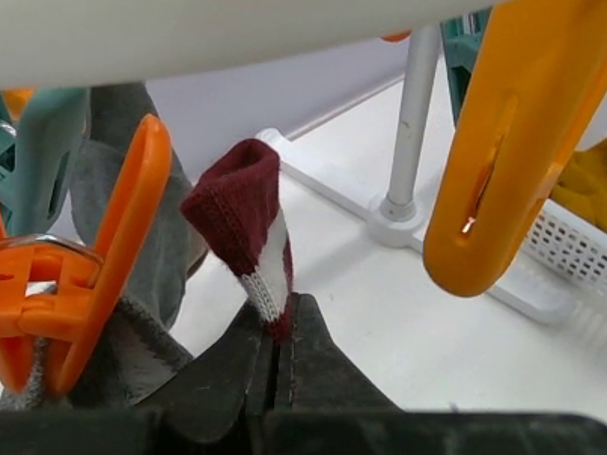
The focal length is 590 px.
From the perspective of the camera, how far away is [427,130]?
0.721 meters

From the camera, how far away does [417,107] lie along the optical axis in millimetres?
480

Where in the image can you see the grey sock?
(97,187)

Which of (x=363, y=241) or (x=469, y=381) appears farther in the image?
(x=363, y=241)

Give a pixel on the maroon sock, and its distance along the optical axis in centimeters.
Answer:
(243, 207), 11.5 centimeters

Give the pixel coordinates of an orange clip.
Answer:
(532, 124)

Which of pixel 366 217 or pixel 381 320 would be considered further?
pixel 366 217

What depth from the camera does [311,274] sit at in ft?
1.855

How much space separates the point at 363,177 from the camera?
661 mm

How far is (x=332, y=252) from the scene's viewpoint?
23.05 inches

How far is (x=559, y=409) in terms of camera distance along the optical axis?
479mm

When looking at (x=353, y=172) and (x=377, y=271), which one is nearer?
(x=377, y=271)

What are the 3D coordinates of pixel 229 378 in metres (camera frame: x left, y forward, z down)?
(0.011, 0.088, 0.023)

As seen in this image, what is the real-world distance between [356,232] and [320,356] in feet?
1.669

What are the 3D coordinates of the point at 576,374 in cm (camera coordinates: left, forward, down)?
(-23.5, 50.1, 12.6)

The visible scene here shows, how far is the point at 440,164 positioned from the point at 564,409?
303mm

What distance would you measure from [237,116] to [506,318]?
1.139ft

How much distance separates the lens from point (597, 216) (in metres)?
0.576

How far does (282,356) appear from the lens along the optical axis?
0.325 feet

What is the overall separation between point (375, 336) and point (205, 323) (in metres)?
0.152
